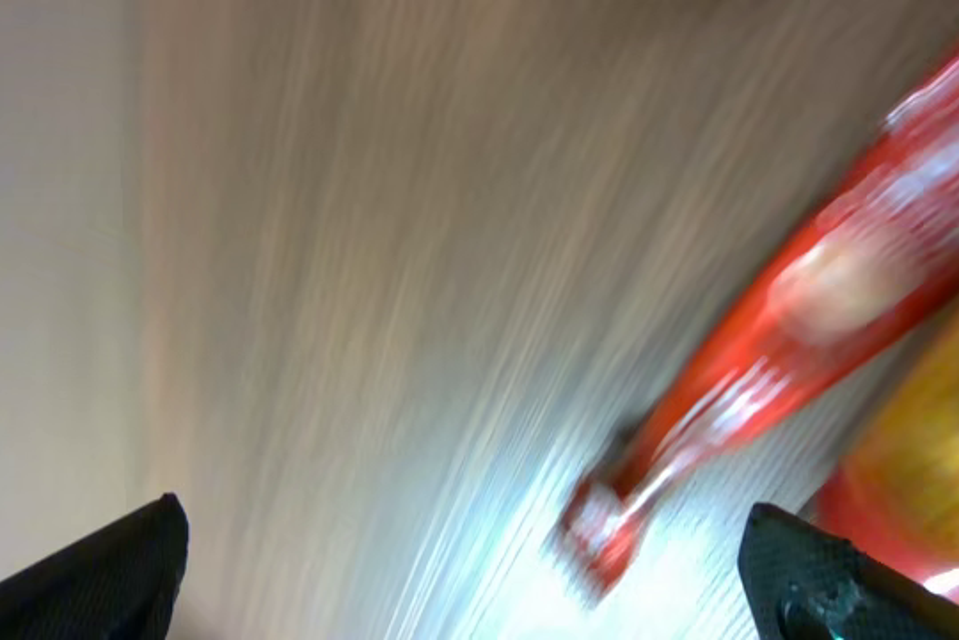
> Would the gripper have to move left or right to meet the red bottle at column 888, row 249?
right
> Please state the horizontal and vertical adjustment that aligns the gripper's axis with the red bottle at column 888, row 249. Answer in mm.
right by 87; up by 35
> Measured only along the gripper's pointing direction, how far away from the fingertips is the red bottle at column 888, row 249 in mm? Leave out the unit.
41
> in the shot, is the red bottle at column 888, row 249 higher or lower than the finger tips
higher
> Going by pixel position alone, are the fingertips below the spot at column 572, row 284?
yes
